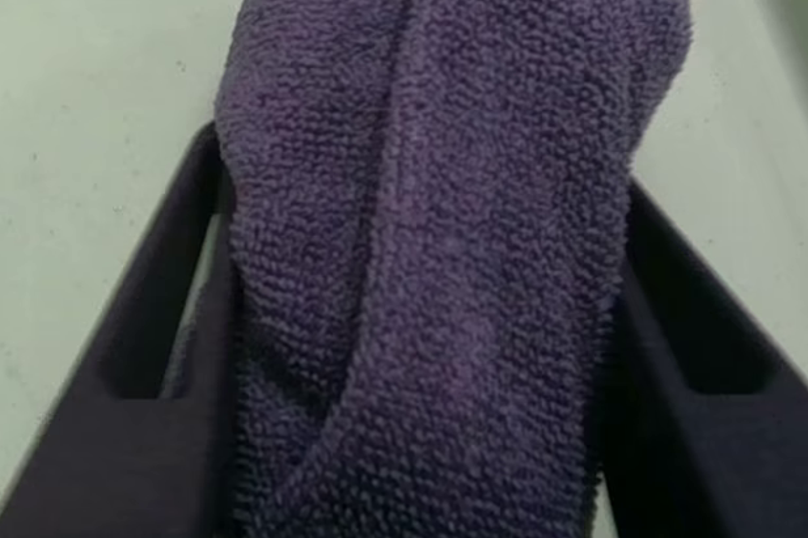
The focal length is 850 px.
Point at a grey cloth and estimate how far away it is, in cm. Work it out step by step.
Location: (457, 53)
Edges: (234, 185), (620, 259)
Size in pixels = √((620 − 234)² + (259 − 185)²) = 393 px
Actual size ≈ 4.7 cm
Distance = focal length × actual size / size in pixels = 850 × 4.7 / 393 = 10.2 cm
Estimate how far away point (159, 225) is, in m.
0.11
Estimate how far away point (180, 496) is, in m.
0.08
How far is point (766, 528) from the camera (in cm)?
7.3
